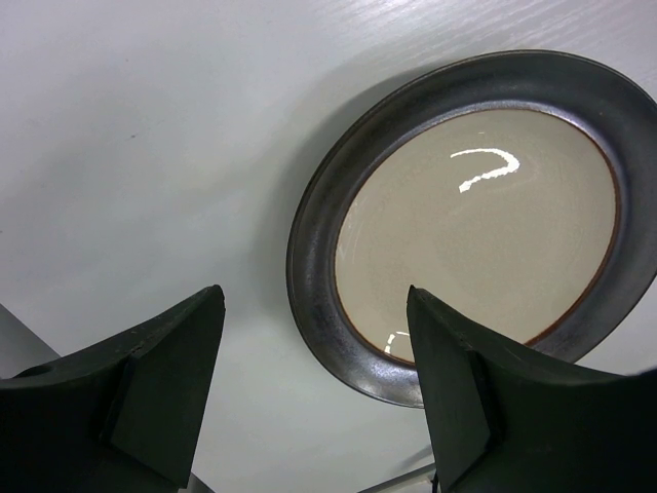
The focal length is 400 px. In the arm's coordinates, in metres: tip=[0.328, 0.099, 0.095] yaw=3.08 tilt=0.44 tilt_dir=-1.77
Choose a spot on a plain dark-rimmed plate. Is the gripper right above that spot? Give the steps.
Plain dark-rimmed plate: pixel (571, 87)
Going straight down, the gripper lands at: (310, 231)
Offset right in the picture ≈ 0.123 m
Offset up in the picture ≈ 0.068 m
Picture right, in the arm's axes = (cos(yaw), sin(yaw)) = (cos(3.08), sin(3.08)) = (-0.998, 0.062)
Picture up, in the arm's axes = (-sin(yaw), cos(yaw)) = (-0.062, -0.998)
Move = offset right · picture right + offset up · picture up = 0.123 · (-0.998, 0.062) + 0.068 · (-0.062, -0.998) = (-0.127, -0.060) m
New position = tip + move = (0.328, 0.099) + (-0.127, -0.060) = (0.201, 0.039) m
Length of the move = √((-0.127)² + (-0.060)²) = 0.140 m
Lined up (within 0.02 m)? 0.140 ≥ 0.02, so no
